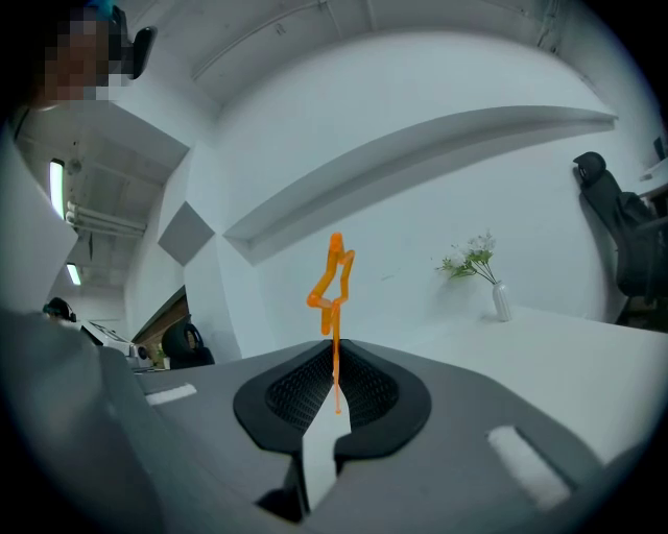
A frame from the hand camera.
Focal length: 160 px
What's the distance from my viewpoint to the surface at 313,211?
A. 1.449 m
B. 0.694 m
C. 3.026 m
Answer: B. 0.694 m
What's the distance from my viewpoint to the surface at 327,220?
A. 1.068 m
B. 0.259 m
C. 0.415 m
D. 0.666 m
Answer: D. 0.666 m
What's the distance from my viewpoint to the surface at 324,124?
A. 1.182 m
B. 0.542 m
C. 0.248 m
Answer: B. 0.542 m
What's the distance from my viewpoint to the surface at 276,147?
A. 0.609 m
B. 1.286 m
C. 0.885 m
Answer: A. 0.609 m
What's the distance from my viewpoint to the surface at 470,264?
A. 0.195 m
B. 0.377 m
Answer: B. 0.377 m
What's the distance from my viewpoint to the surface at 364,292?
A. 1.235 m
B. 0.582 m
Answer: B. 0.582 m
